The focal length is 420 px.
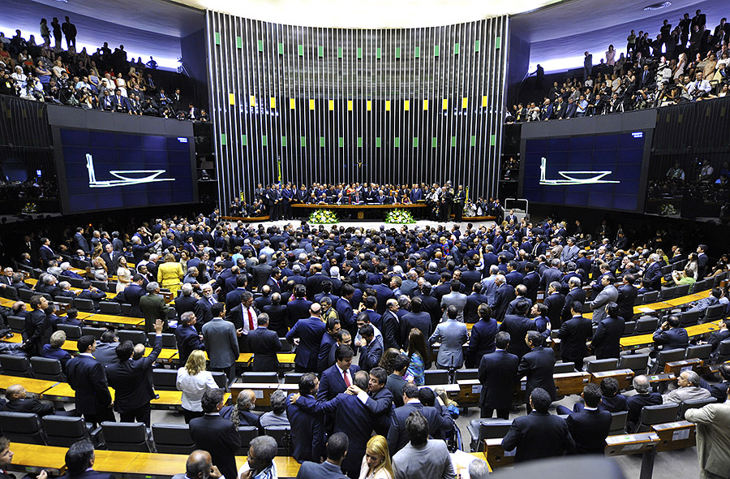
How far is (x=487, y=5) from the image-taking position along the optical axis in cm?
1822

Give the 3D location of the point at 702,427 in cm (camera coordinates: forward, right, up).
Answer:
(342, 272, -152)

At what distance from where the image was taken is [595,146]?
52.0ft

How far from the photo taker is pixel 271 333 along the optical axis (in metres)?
4.99

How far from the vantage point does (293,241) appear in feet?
33.8

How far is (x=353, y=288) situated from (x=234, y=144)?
1598 centimetres

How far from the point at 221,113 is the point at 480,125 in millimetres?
12351

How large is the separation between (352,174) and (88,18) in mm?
13221

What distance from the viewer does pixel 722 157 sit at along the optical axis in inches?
445

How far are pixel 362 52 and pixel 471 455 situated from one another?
2093cm

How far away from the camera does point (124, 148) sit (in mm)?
15688

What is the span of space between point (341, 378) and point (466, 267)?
494 centimetres

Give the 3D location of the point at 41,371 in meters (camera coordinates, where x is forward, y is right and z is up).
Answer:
(4.86, -3.72, -1.52)

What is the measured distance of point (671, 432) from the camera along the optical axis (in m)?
3.80

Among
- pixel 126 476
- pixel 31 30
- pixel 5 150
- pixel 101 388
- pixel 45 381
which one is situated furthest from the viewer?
pixel 31 30

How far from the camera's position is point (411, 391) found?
3176 mm

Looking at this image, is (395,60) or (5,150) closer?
(5,150)

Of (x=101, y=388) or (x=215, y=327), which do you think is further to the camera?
(x=215, y=327)

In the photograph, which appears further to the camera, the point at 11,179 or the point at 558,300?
the point at 11,179

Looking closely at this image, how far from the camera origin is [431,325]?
6090 millimetres

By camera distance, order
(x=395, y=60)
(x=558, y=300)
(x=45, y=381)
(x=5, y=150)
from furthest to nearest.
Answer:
(x=395, y=60), (x=5, y=150), (x=558, y=300), (x=45, y=381)

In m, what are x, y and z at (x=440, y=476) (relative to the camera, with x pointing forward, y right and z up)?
(2.72, 0.49, -1.52)

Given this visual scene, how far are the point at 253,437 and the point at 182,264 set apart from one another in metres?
6.04
